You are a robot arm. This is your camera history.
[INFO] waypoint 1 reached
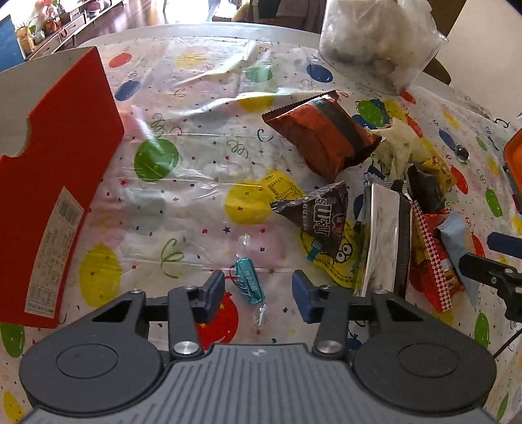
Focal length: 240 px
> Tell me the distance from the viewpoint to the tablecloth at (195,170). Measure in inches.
8.4 inches
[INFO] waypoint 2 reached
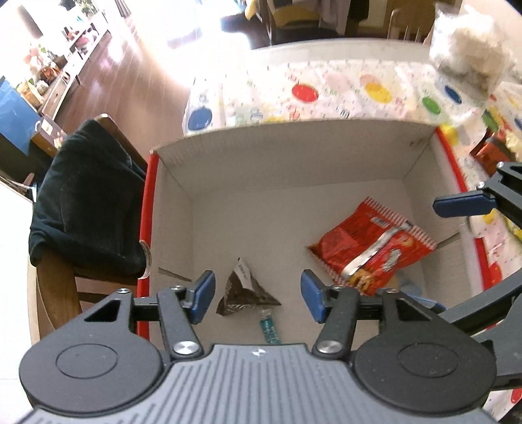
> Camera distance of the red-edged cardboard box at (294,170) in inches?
9.9 inches
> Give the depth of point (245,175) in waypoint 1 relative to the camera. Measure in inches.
8.6 inches
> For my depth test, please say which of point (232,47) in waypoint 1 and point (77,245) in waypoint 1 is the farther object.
Point (232,47) in waypoint 1
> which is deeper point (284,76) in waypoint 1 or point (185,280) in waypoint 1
Point (284,76) in waypoint 1
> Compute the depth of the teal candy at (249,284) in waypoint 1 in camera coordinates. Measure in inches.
6.6 inches
